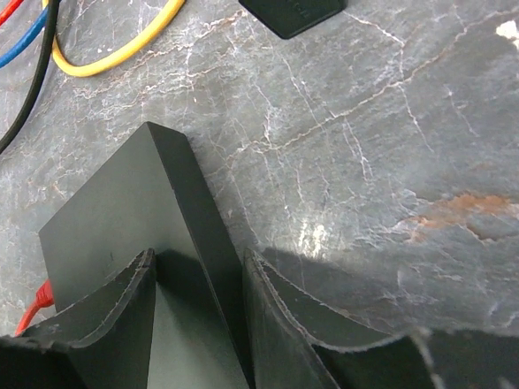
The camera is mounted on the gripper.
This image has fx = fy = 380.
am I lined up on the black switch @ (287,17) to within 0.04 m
no
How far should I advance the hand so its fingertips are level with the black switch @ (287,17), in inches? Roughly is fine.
2
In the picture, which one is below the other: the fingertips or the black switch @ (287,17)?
the fingertips
